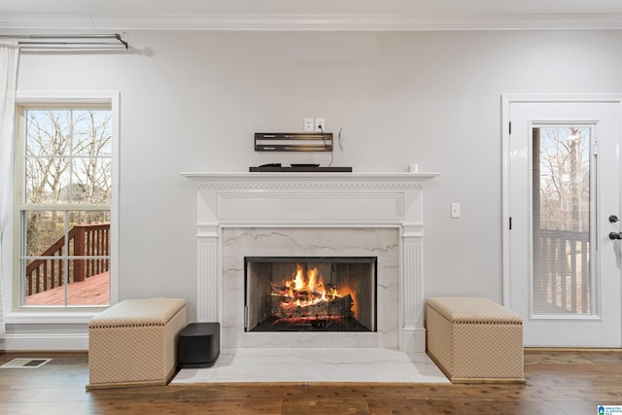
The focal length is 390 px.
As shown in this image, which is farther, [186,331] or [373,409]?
[186,331]

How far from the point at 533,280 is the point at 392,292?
1.10 m

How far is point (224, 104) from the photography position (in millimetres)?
2961

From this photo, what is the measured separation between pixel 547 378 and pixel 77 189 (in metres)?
3.62

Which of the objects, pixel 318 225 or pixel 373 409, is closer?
pixel 373 409

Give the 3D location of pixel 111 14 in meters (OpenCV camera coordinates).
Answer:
(-1.48, -1.43, 2.88)

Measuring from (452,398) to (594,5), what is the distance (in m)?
2.88

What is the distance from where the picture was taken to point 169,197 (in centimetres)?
296

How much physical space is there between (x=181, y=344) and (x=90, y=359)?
0.52 metres

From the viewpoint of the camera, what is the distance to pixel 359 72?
2973 millimetres

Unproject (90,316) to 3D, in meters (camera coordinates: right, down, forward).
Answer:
(-1.67, 0.83, 2.95)

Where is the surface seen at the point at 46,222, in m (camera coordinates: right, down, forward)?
(-2.10, 0.12, 3.08)

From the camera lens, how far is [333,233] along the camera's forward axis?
9.61 ft

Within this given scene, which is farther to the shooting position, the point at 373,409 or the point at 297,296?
the point at 297,296

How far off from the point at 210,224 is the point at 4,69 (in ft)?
6.38

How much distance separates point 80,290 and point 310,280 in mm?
1829

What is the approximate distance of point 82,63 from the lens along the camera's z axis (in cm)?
297

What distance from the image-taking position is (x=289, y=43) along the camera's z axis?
2.97 meters

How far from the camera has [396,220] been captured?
2.91 m

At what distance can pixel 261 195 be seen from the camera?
2.88 meters

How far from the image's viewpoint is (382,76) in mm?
2973
